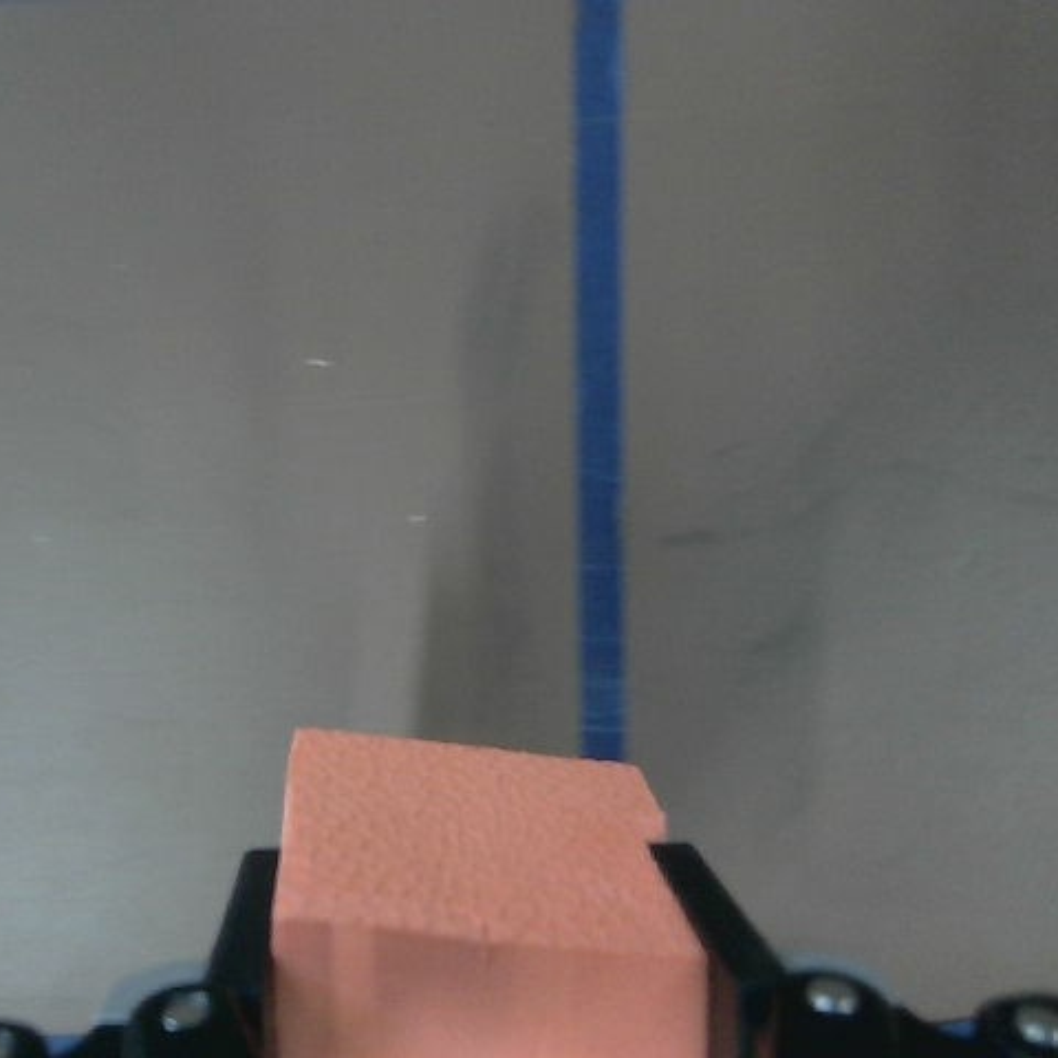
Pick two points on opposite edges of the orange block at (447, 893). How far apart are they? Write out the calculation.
Physical size: about 5.4 cm
Edges: (276, 893), (671, 893)
Size in the image = 671 - 276 = 395 px
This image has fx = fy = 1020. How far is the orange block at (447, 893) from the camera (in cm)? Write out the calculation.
Depth = focal length * physical size / size in the image = 1020 * 5.4 / 395 = 13.9 cm
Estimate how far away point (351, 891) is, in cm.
13.1
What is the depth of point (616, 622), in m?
0.23
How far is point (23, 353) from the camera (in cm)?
21.8
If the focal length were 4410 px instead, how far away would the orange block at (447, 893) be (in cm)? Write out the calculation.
Depth = focal length * physical size / size in the image = 4410 * 5.4 / 395 = 60.3 cm
